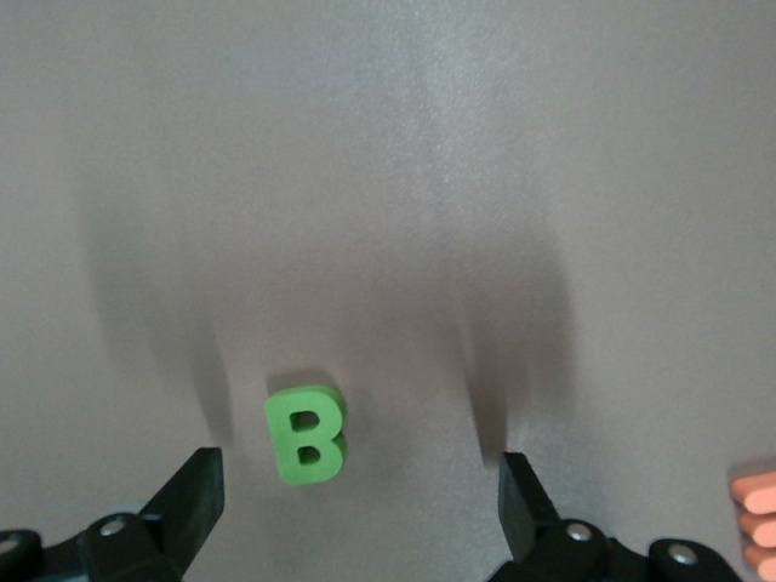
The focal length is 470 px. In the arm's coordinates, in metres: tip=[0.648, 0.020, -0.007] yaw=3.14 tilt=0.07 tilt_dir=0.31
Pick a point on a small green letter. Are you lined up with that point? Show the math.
Small green letter: at (306, 415)
Where the gripper would land: (362, 473)
Offset right in the picture ≈ -0.017 m
Offset up in the picture ≈ 0.023 m
Picture right, in the arm's axes = (cos(yaw), sin(yaw)) = (cos(3.14), sin(3.14)) = (-1.000, 0.002)
Picture up, in the arm's axes = (-sin(yaw), cos(yaw)) = (-0.002, -1.000)
Move = offset right * picture right + offset up * picture up = -0.017 * (-1.000, 0.002) + 0.023 * (-0.002, -1.000) = (0.017, -0.023) m
Goal = tip + move = (0.648, 0.020) + (0.017, -0.023) = (0.665, -0.003) m
Distance to move = sqrt(0.017^2 + (-0.023)^2) = 0.029 m
Lined up (within 0.02 m)? 0.029 >= 0.02, so no
